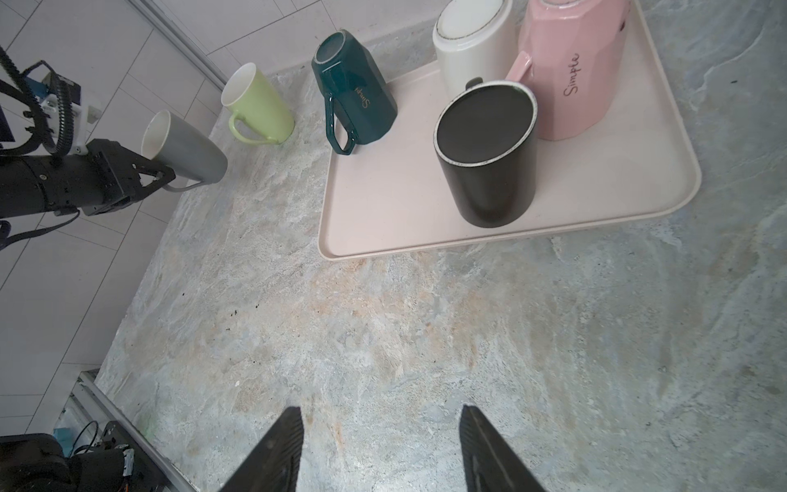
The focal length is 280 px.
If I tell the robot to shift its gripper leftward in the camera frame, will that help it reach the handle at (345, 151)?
yes
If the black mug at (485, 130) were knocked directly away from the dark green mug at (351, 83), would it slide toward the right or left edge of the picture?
right
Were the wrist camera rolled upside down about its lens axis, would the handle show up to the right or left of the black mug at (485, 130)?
right
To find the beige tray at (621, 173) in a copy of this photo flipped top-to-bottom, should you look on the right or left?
right
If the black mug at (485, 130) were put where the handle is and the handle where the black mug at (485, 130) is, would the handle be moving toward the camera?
yes
